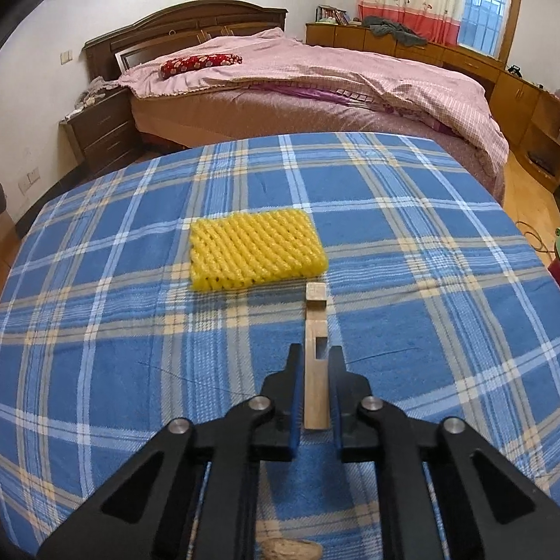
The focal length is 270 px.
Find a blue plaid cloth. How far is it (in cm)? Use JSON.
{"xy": [445, 308], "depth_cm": 14.9}
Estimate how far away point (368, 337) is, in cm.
13.6
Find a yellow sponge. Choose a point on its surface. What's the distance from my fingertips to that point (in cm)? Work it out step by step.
Where the fingertips would meet: at (318, 353), depth ≈ 13.1 cm
Yellow sponge: at (239, 250), depth ≈ 14.7 cm
Forward = object depth - fingertip depth = 14.7 - 13.1 = 1.6 cm
Right of the fingertips ≈ -4.5 cm
Down from the fingertips ≈ -5.5 cm
Distance = √(forward² + right² + down²) = √(1.6² + (-4.5)² + (-5.5)²) = 7.3 cm
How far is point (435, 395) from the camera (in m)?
0.118
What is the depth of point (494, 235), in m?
0.195
